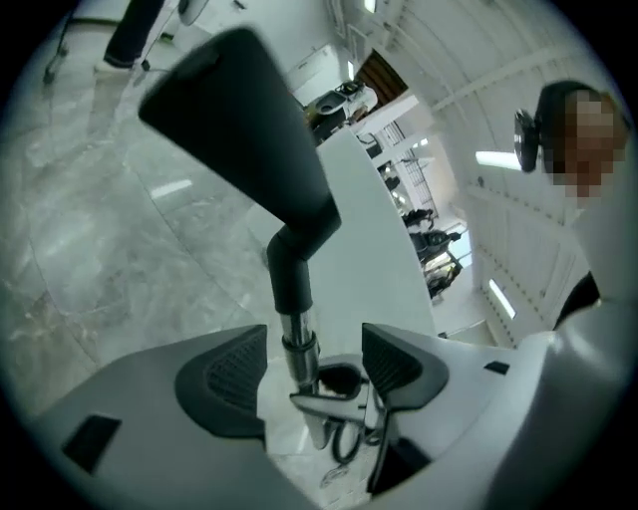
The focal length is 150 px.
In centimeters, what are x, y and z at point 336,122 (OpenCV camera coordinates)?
(25.2, -192.9, 178.5)

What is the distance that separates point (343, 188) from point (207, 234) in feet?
1.71

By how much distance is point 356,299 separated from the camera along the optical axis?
0.73 m

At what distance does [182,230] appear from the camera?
40.4 centimetres

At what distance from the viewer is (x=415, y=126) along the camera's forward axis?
2896mm

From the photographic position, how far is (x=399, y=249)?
1.836 ft

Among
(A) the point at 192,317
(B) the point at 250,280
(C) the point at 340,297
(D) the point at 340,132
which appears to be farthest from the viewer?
(C) the point at 340,297

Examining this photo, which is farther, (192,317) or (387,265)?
(387,265)

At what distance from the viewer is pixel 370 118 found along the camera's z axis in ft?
8.56

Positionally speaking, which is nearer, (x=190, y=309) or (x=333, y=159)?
(x=190, y=309)

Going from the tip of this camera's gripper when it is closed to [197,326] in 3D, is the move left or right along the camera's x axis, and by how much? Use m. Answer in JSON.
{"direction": "left", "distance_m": 0.355}

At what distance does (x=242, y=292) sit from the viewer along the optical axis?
0.51m

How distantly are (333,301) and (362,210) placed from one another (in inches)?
19.09

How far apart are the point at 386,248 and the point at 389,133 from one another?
14.929 ft

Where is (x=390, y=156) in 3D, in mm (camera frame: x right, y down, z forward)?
(1602, -2187, 2878)

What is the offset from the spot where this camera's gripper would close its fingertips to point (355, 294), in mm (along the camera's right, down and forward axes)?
(170, 148, 607)

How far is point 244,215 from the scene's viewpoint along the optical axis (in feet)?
2.21

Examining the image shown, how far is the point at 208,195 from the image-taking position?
1.767 ft

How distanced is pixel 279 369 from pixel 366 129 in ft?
14.34

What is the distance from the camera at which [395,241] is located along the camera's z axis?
1.800 feet

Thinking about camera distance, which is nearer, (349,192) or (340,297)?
(349,192)

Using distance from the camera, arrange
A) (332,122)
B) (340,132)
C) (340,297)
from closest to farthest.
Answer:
(340,132)
(340,297)
(332,122)

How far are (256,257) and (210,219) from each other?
0.814 ft

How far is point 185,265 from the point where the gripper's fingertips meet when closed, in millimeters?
499

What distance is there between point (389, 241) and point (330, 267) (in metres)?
0.28

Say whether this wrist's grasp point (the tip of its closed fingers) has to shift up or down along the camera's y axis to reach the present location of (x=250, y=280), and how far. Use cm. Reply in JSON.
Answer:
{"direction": "down", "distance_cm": 5.4}

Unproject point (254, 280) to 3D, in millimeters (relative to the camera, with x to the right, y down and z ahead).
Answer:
(-262, 110, 580)
